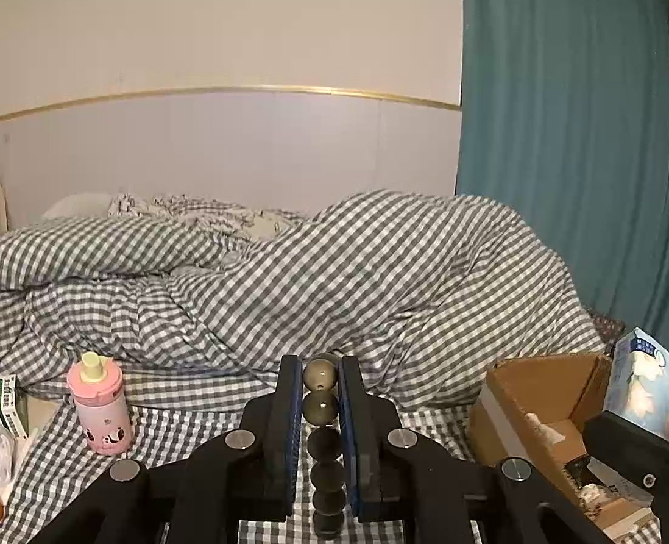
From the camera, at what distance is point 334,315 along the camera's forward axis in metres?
0.553

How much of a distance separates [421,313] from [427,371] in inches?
3.66

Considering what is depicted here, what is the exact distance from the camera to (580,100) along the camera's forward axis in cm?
136.8

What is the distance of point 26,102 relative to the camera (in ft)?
3.478

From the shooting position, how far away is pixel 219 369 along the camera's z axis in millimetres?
544

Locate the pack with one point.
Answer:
[642,391]

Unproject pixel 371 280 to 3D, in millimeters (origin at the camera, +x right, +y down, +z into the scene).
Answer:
(54, 13, 553)

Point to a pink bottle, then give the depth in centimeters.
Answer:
(100, 409), 41.0 centimeters

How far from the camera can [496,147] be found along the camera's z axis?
1.414 m

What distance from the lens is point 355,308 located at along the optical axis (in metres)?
0.553

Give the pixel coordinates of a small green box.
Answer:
(2, 400)

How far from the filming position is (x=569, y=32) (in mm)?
1236

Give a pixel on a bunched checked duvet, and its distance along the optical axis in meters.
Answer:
(331, 275), 0.539 meters

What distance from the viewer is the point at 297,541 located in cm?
35.6

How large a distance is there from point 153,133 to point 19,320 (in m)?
0.941

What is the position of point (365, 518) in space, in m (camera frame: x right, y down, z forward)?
(0.007, 0.051, 0.066)

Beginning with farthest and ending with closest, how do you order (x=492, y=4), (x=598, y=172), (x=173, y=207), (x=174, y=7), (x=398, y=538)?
(x=598, y=172)
(x=492, y=4)
(x=174, y=7)
(x=173, y=207)
(x=398, y=538)

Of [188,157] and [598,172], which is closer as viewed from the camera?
[188,157]

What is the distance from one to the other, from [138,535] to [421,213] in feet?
2.019

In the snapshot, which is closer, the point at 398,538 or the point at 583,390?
the point at 398,538

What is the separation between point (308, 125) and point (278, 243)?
871 millimetres

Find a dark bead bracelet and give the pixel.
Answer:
[322, 406]
